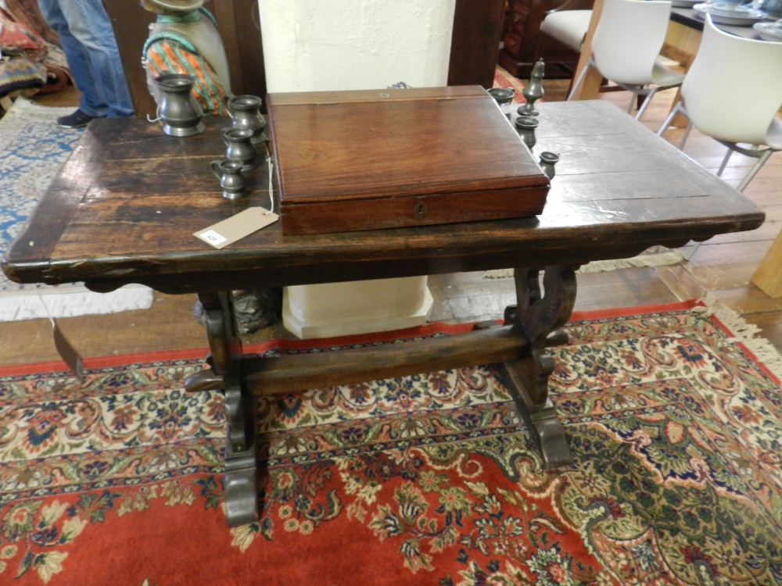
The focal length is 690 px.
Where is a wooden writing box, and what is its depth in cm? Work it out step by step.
Pixel: (398, 159)
Opposite edges: (274, 154), (539, 166)
Span in the image = √((539 − 274)² + (166 − 154)²) = 265 px
Physical span ≈ 39.7 cm
Depth = focal length × physical span ÷ span in the image = 690 × 39.7 ÷ 265 = 103.4 cm
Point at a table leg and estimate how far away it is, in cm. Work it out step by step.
Pixel: (234, 406)
Opposite edges: (215, 294), (248, 521)
Span in the image = √((248 − 215)² + (521 − 294)²) = 229 px
Physical span ≈ 43.6 cm
Depth = focal length × physical span ÷ span in the image = 690 × 43.6 ÷ 229 = 131.4 cm
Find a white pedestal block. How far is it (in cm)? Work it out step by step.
Pixel: (356, 306)
Opposite edges: (282, 314), (431, 300)
Span in the image = √((431 − 282)² + (314 − 300)²) = 150 px
Physical span ≈ 35.6 cm
Depth = focal length × physical span ÷ span in the image = 690 × 35.6 ÷ 150 = 163.8 cm
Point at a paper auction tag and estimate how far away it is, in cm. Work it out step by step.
Pixel: (236, 226)
Opposite edges: (197, 237), (275, 213)
Span in the image = √((275 − 197)² + (237 − 213)²) = 82 px
Physical span ≈ 12.0 cm
Depth = focal length × physical span ÷ span in the image = 690 × 12.0 ÷ 82 = 101.0 cm
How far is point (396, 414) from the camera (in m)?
1.50
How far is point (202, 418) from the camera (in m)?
1.46
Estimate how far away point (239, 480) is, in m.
1.30
